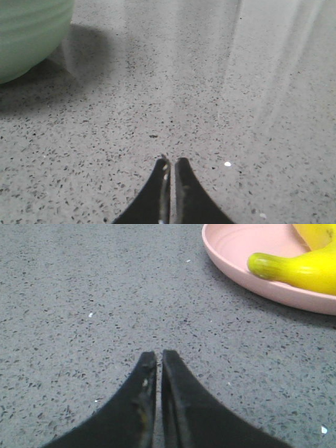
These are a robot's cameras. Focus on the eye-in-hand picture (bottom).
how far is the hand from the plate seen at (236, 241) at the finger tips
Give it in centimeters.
23.3 cm

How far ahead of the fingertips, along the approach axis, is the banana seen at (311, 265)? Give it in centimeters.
9.8 cm

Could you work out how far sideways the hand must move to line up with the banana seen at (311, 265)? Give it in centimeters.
right by 10.4 cm

